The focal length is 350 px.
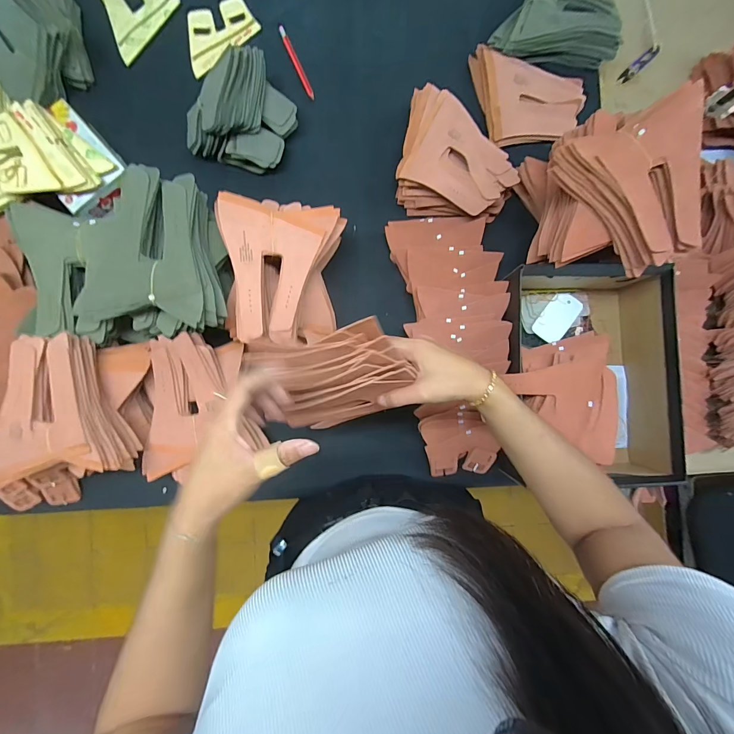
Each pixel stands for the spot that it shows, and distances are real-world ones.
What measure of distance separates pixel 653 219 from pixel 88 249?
77.3 cm

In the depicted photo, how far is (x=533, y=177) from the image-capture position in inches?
23.36

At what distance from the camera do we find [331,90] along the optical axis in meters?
0.643

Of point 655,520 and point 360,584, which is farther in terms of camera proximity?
point 655,520

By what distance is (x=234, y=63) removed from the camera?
21.33 inches

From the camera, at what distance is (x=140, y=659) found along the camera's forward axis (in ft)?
0.912

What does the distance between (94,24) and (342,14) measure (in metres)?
0.440

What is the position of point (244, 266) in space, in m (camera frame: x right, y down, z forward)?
(-0.169, -0.138, 0.486)

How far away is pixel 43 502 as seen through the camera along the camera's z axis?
599 mm

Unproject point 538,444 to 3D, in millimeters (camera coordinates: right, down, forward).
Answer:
(172, 78, 354)

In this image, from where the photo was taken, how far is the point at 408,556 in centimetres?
24.9

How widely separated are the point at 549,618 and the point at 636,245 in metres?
0.481

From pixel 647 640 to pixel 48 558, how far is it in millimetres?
1810

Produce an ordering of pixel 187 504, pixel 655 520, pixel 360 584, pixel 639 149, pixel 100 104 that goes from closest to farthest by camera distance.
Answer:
1. pixel 360 584
2. pixel 187 504
3. pixel 639 149
4. pixel 100 104
5. pixel 655 520

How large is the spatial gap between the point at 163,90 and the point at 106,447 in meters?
0.628

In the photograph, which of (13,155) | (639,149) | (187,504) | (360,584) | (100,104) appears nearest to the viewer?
(360,584)

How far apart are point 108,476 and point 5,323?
0.280 meters

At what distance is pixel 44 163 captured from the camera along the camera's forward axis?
534 millimetres

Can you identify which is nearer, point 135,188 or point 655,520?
point 135,188

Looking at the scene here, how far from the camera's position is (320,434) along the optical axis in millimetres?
640

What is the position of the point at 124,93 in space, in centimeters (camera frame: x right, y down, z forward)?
(-43.7, -49.4, 63.8)

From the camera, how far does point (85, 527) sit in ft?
4.207

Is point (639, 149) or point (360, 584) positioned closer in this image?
point (360, 584)
